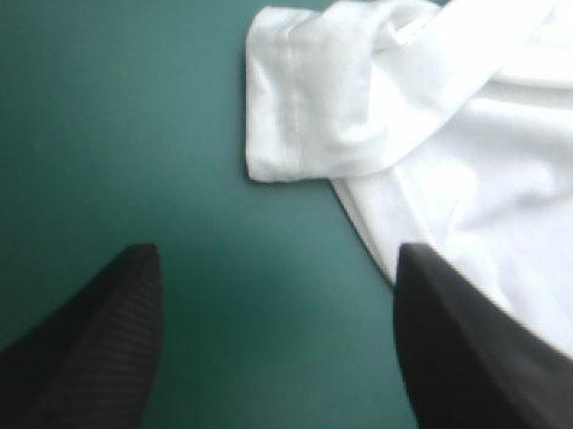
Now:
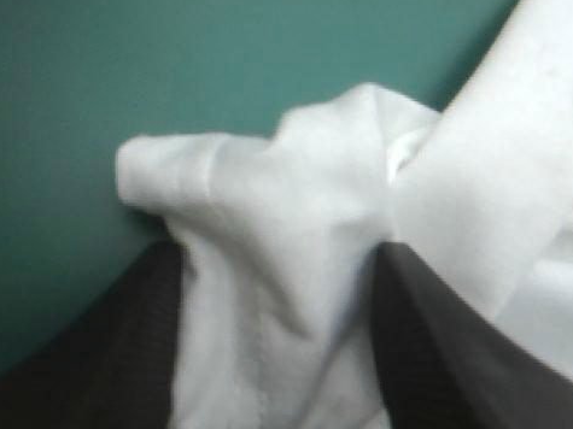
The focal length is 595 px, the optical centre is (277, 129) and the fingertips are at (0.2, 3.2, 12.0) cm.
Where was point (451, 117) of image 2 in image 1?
[443, 12]
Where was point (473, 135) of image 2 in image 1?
[445, 24]
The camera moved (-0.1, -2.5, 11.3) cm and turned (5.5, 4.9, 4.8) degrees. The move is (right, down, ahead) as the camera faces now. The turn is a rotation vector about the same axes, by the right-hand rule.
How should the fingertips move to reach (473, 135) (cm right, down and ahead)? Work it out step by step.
Match in image 1: (445, 24)
Lens distortion: small
Corrected for the turn = (445, 24) rotated by (-5.5, -4.9, -4.8) degrees = (383, 72)
Parallax in x = 383 − 473 = -90 px
Pixels from centre = 383 − 277 = 106 px
Depth = (focal length × move right − pixels from centre × move ahead) / parallax = (595 × (-0.1) − 106 × 11.3) / (-90) = (-59.5 − 1197.8) / (-90) = -1257.3 / (-90) = 14.0 cm
Right of the camera = (x − centre x) × depth / focal length = (473 − 277) × 14.0 / 595 = 4.6 cm
Down from the camera = (y − centre y) × depth / focal length = (135 − 129) × 14.0 / 595 = 0.1 cm
Offset = (right, down, depth) − fingertips = (4.6, 0.1, 14.0) − (0.2, 3.2, 12.0) = (4.4, -3.1, 2.0) cm
If I closed now, would that point be between the fingertips? no
